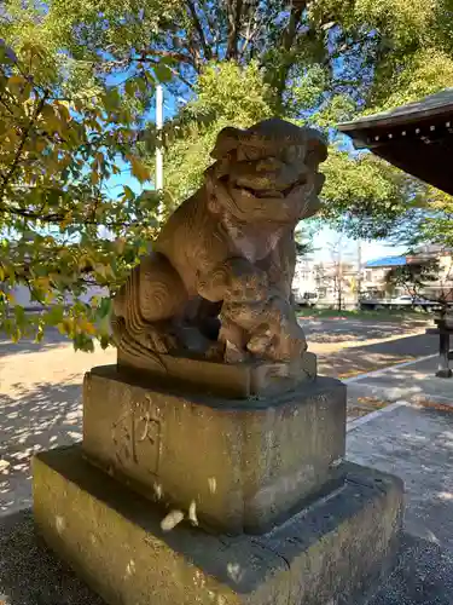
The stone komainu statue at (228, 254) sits 1.81 m from the camera.
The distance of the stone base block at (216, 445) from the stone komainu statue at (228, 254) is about 0.61 m.
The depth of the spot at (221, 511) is 1.65 m.
